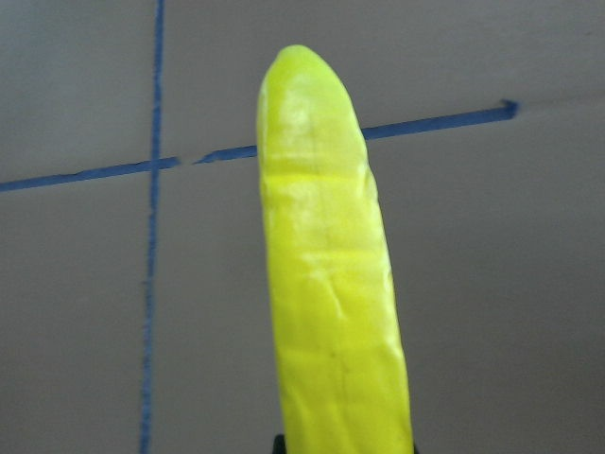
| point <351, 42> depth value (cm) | 36.8 |
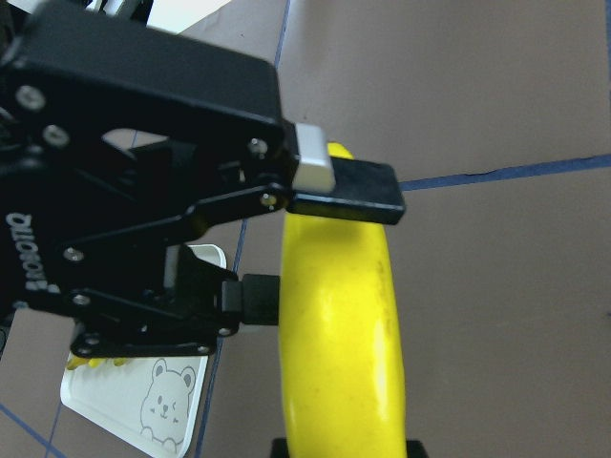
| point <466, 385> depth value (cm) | 33.0 |
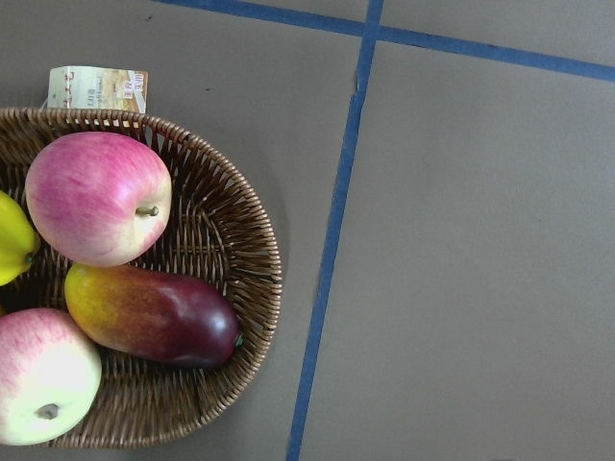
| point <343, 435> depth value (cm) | 35.1 |
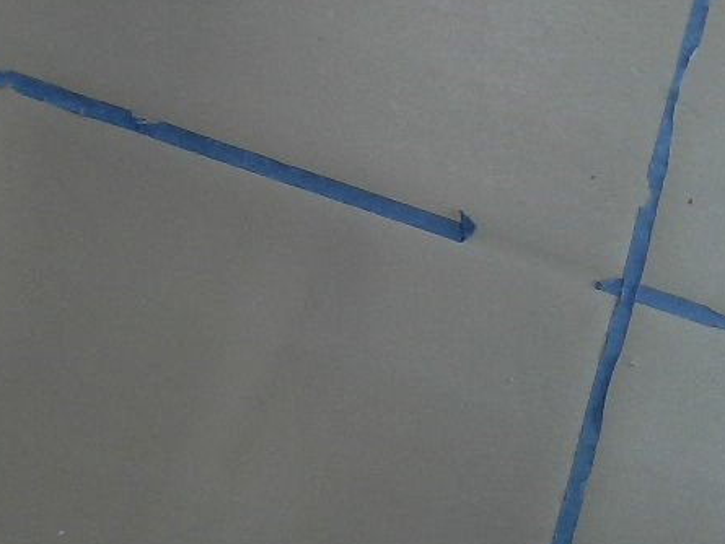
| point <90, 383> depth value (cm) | 35.2 |
